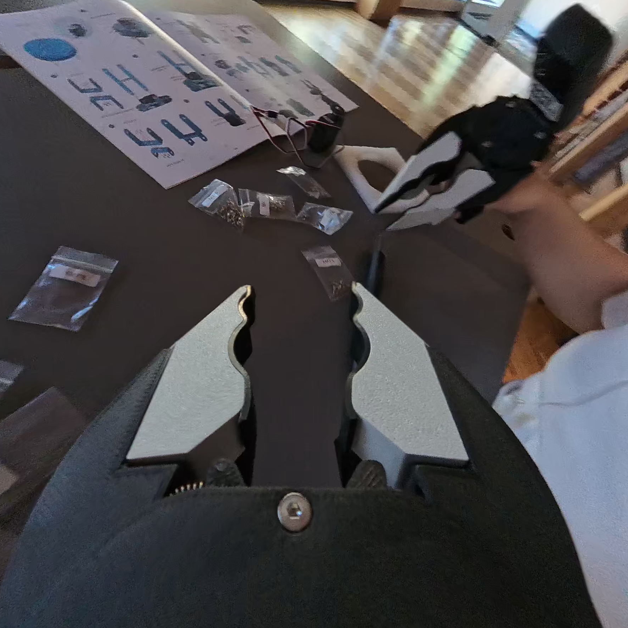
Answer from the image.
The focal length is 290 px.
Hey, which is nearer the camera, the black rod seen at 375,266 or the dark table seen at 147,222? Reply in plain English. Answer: Of the black rod seen at 375,266 and the dark table seen at 147,222, the camera is closer to the dark table.
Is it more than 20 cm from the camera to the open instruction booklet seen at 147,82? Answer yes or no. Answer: yes
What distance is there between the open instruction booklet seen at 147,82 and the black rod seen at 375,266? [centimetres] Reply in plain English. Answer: The black rod seen at 375,266 lies at a distance from the open instruction booklet seen at 147,82 of about 34.1 cm.
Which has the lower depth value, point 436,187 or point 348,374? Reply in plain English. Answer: Measured from the camera, the closer of point 436,187 and point 348,374 is point 348,374.
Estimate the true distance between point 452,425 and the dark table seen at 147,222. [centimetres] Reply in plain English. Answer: distance from point 452,425 to the dark table seen at 147,222 is roughly 27.4 cm
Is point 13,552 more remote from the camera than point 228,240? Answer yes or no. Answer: no
